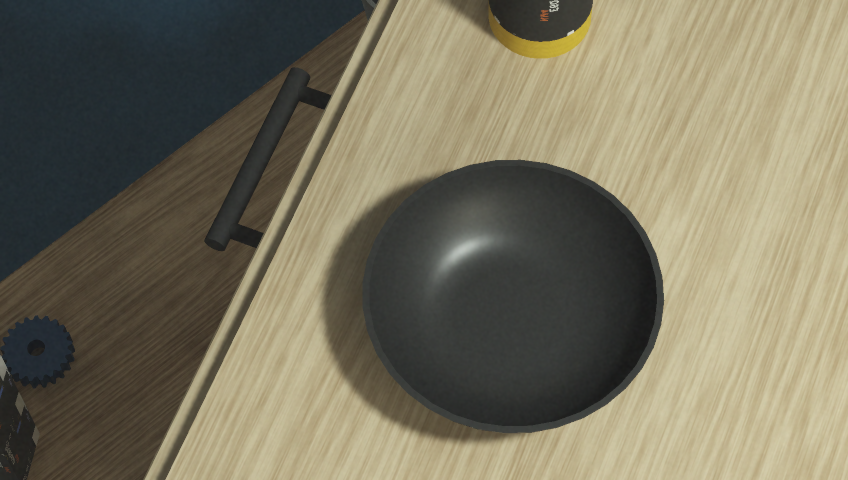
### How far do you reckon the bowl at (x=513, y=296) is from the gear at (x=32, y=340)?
48.0cm

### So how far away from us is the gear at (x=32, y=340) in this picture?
131.2cm

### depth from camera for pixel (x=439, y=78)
98.1cm

